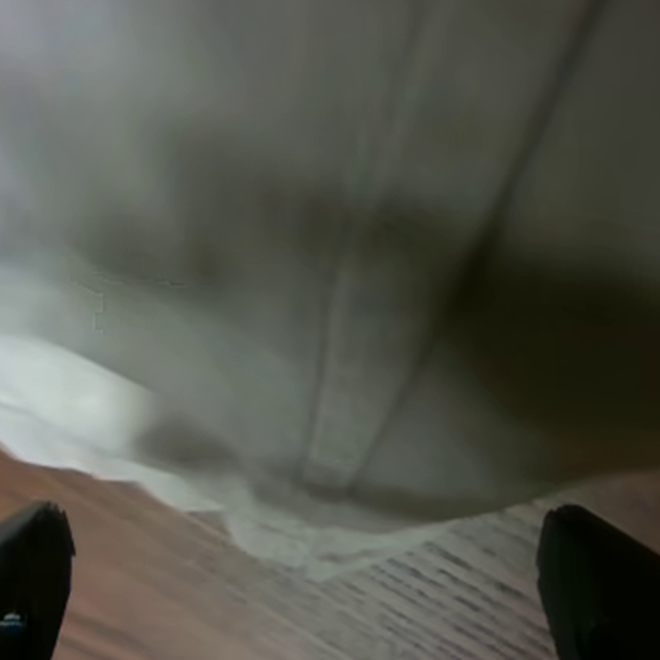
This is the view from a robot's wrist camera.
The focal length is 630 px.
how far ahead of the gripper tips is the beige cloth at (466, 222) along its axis 46 mm
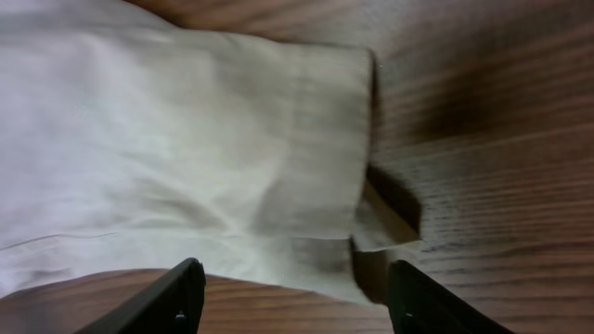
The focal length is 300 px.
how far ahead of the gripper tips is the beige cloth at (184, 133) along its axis 82 mm
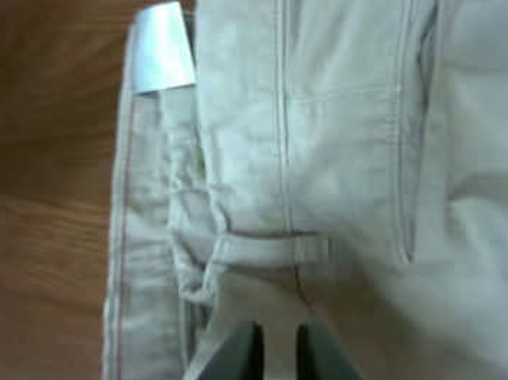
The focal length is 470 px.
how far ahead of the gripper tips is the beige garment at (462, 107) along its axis 108 mm
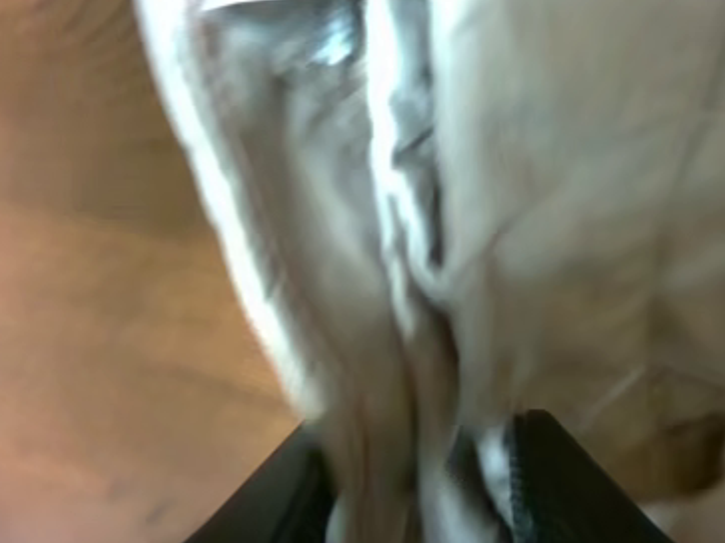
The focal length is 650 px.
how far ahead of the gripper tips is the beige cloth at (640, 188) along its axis 107 mm
